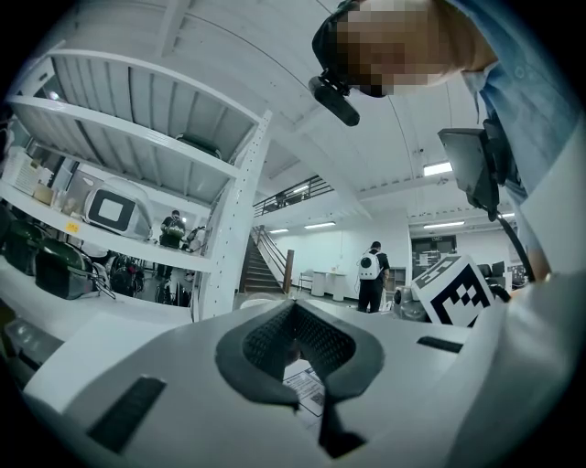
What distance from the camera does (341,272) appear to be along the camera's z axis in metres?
3.74

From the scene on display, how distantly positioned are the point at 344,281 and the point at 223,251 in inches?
147.27

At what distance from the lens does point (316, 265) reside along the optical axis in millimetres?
4297

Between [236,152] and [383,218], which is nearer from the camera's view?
[236,152]

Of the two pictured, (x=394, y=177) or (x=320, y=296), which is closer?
(x=394, y=177)

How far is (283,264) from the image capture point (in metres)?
3.95

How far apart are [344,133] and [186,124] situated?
6.068 ft

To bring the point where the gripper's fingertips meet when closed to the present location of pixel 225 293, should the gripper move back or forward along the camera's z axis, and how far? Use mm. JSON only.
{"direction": "forward", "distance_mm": 768}

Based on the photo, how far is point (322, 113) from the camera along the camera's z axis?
1224 millimetres

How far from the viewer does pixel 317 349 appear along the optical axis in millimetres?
76

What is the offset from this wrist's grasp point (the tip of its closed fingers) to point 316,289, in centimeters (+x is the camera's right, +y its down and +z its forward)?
(68.9, 157.8, 377.3)

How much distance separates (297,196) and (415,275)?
537.8cm

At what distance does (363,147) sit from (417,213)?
2.93m

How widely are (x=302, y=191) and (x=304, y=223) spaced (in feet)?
3.67

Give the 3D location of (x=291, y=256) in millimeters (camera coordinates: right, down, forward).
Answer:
(-31, 630, 3872)

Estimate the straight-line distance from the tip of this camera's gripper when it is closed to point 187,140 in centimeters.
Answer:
94.0

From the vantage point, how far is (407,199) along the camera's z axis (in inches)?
105.43

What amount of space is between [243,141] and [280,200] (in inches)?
176.64

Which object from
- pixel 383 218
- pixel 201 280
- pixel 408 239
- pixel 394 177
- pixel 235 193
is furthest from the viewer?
pixel 383 218

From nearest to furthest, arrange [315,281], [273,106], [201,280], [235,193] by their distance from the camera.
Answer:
[235,193], [201,280], [273,106], [315,281]

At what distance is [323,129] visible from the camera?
5.268 ft

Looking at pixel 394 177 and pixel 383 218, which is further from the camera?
pixel 383 218

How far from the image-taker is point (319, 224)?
447.0cm

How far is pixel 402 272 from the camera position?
270.6 cm

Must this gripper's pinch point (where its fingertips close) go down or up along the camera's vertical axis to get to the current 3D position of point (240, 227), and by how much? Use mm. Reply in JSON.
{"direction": "up", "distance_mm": 108}

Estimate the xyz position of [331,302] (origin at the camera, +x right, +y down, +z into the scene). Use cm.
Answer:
(99.8, 173.6, 324.3)

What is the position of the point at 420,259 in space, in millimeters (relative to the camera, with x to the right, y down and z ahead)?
(4872, 951, 4107)
